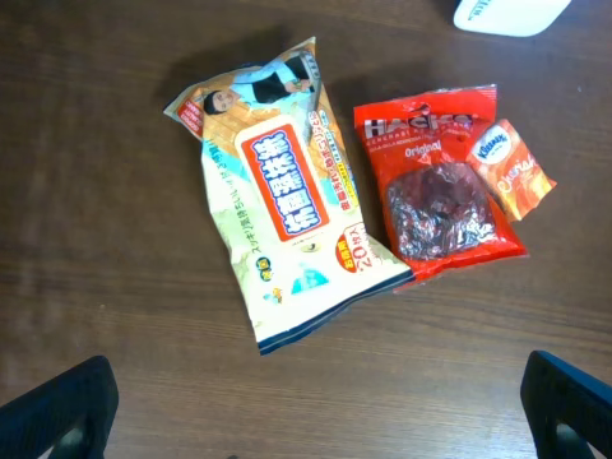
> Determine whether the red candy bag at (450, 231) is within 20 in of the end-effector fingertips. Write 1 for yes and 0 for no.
1
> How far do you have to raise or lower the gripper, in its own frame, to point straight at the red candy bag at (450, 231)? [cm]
Move 7.2 cm down.
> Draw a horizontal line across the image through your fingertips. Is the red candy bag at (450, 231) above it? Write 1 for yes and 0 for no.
1.
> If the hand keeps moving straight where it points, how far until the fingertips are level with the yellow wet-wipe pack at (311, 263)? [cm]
About 21.3 cm along the axis.
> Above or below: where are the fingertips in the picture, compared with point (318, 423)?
The fingertips appear above point (318, 423) in the picture.
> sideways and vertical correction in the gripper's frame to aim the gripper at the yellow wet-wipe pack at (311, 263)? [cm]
Go 0.8 cm left and 9.6 cm down.
